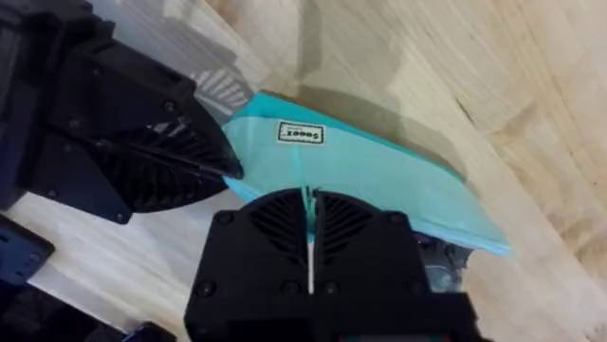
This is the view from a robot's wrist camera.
From the viewpoint of this photo, the bag at pixel (379, 171) is 22 centimeters away.
Pixel (516, 283) sits 38 centimeters from the camera.
The distance between the lens and pixel (527, 130) is 29 centimeters.
Comparing pixel (267, 191) and pixel (188, 92), the smaller distance from the camera belongs to pixel (188, 92).
Of pixel (327, 55) and pixel (81, 147), nearest the camera position is pixel (81, 147).
A straight line from pixel (327, 55) to the bag at pixel (379, 171) would be 10 centimeters long.
Pixel (149, 251) has a depth from the camera of 35 centimeters.
The distance of pixel (516, 283) from pixel (81, 147) is about 43 centimeters.
